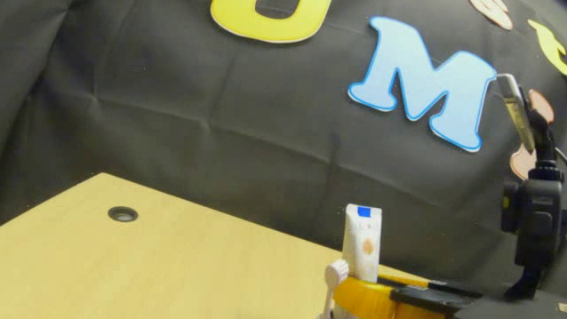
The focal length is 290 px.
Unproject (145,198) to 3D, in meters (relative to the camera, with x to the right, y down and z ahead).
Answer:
(-0.331, 0.098, 0.620)

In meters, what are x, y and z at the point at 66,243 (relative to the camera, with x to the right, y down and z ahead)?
(-0.363, 0.145, 0.354)

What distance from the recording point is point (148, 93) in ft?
2.282

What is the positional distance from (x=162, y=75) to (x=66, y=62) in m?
0.372

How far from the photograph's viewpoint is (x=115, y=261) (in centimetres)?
36.3

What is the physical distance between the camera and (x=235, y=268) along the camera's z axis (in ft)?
1.509

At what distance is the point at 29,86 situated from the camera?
2.091 feet

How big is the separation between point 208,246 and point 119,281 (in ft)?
0.674

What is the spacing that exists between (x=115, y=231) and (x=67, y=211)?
132mm

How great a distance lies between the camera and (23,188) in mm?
700

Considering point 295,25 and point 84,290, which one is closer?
point 84,290

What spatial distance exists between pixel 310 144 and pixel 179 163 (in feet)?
1.135

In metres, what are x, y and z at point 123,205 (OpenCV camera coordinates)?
(-0.357, 0.106, 0.554)

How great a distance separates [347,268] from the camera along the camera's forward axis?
23.4 cm

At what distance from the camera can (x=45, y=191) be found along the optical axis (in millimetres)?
707

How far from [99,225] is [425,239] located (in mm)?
851

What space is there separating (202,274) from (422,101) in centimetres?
74.5

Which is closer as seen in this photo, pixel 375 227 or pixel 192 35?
pixel 375 227

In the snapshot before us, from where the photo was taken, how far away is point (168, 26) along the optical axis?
2.223ft

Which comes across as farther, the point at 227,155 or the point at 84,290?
the point at 227,155

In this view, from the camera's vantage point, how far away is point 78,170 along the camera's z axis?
70.6 cm
